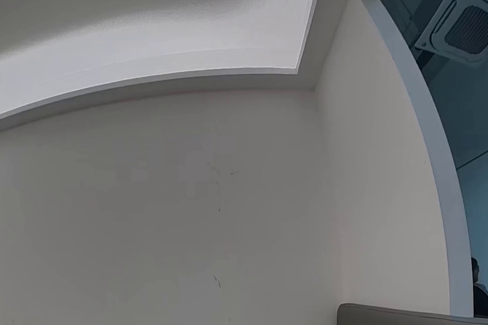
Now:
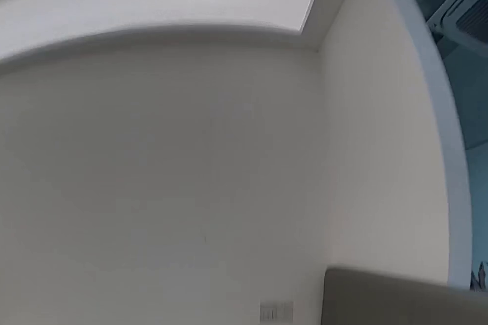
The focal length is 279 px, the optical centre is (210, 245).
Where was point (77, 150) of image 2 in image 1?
[91, 204]
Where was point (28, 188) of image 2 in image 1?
[46, 241]
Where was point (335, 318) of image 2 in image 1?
out of view
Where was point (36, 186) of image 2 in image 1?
[53, 239]
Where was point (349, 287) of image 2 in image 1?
[360, 322]
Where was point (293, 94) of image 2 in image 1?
[294, 138]
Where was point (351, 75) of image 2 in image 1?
[348, 115]
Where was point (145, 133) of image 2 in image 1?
[156, 185]
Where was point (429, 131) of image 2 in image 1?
[424, 168]
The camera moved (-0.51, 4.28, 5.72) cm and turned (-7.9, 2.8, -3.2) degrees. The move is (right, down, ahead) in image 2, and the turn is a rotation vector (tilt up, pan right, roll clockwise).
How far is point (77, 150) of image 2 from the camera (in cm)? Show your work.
Match in image 1: (91, 204)
Lens distortion: too large to triangulate
Depth ≈ 144.5 cm
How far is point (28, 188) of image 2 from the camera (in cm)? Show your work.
Match in image 1: (46, 241)
Lens distortion: too large to triangulate
Depth ≈ 144.6 cm
